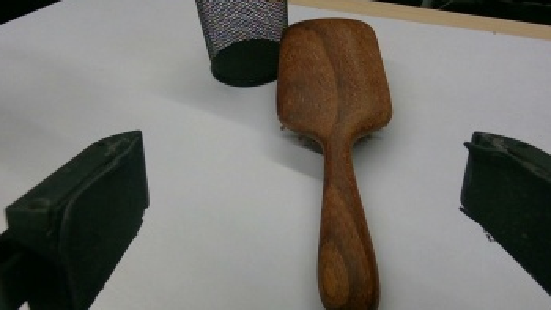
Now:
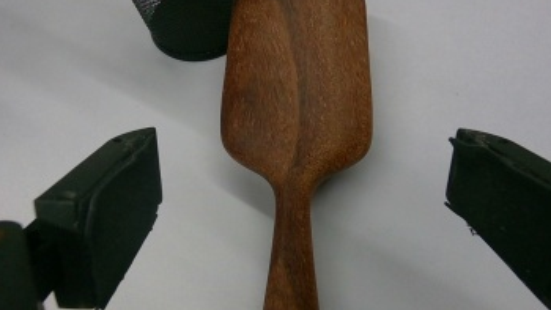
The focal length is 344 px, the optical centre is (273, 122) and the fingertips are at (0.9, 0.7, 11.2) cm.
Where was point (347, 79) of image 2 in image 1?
[369, 73]
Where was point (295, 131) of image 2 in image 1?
[335, 101]
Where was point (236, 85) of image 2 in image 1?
[288, 80]
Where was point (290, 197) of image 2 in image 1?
[336, 143]
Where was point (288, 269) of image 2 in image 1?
[339, 190]
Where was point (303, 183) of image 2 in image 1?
[344, 134]
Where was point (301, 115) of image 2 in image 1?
[339, 92]
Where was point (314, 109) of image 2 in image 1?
[348, 89]
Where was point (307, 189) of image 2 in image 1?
[348, 139]
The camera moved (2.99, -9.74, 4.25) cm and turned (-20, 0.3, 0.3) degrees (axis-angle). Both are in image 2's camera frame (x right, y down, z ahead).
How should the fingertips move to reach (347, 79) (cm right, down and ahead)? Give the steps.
Match in image 1: (369, 73)
Lens distortion: small
Corrected for the turn = (369, 73) rotated by (20, -0.3, -0.3) degrees = (378, -62)
Parallax in y = -62 - 79 = -141 px
Pixels from centre = -62 - 122 = -184 px
Depth = (focal length * move down - pixels from centre * move ahead) / parallax = (344 * (-9.74) - (-184) * 4.25) / (-141) = (-3350.56 - (-782)) / (-141) = -2568.56 / (-141) = 18.2 cm
Right of the camera = (x - centre x) * depth / focal length = (347 - 273) * 18.2 / 344 = 3.9 cm
Down from the camera = (y - centre y) * depth / focal length = (79 - 122) * 18.2 / 344 = -2.3 cm
Offset = (right, down, depth) - fingertips = (3.9, -2.3, 18.2) - (0.9, 0.7, 11.2) = (3.0, -3.0, 7.0) cm
Would closing now pinch that exact spot? no
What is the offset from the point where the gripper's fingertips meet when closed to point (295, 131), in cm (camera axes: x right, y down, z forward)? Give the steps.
Match in image 1: (335, 101)
Lens distortion: small
Corrected for the turn = (335, 101) rotated by (20, -0.3, -0.3) degrees = (338, -28)
Parallax in y = -28 - 131 = -159 px
Pixels from centre = -28 - 122 = -150 px
Depth = (focal length * move down - pixels from centre * move ahead) / parallax = (344 * (-9.74) - (-150) * 4.25) / (-159) = (-3350.56 - (-637.5)) / (-159) = -2713.06 / (-159) = 17.1 cm
Right of the camera = (x - centre x) * depth / focal length = (295 - 273) * 17.1 / 344 = 1.1 cm
Down from the camera = (y - centre y) * depth / focal length = (131 - 122) * 17.1 / 344 = 0.4 cm
Offset = (right, down, depth) - fingertips = (1.1, 0.4, 17.1) - (0.9, 0.7, 11.2) = (0.2, -0.3, 5.9) cm
Would closing now pinch that exact spot? no
